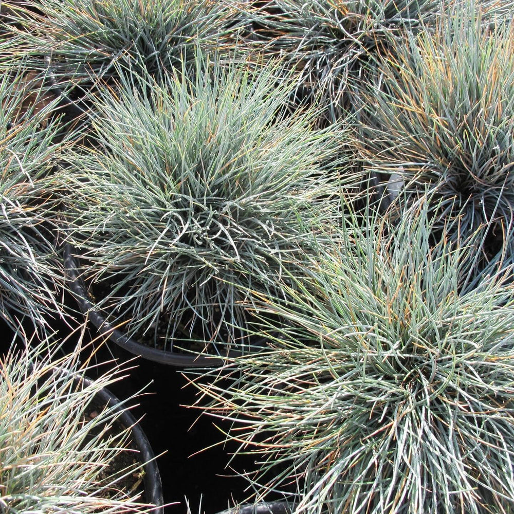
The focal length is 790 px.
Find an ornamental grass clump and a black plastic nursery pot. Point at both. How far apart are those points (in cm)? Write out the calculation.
Ornamental grass clump: at (197, 199), depth: about 65.6 cm
Black plastic nursery pot: at (118, 334), depth: about 67.6 cm
Difference across the image: about 13.3 cm
Depth difference = 67.6 - 65.6 = 2.0 cm
Straight-line distance = sqrt(difference across the image^2 + depth difference^2) = sqrt(13.3^2 + 2.0^2) = 13.4 cm
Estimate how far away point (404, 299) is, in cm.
59.8
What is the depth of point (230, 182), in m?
0.664
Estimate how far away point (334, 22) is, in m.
0.799
